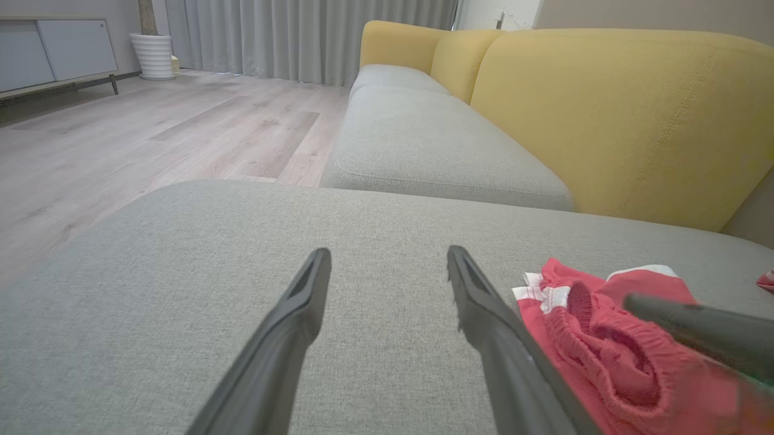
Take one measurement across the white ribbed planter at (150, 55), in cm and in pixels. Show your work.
Actual span ≈ 29.0 cm
Edges: (137, 57), (172, 54)
Apparent span = sqrt((172 - 137)^2 + (57 - 54)^2) = 35 px
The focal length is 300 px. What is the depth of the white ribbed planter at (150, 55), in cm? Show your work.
Distance = focal length * actual span / apparent span = 300 * 29.0 / 35 = 248.6 cm
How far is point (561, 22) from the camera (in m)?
1.310
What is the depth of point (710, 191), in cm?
55.8
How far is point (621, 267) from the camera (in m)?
0.327
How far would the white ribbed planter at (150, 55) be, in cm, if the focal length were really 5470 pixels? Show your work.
Distance = focal length * actual span / apparent span = 5470 * 29.0 / 35 = 4532.3 cm
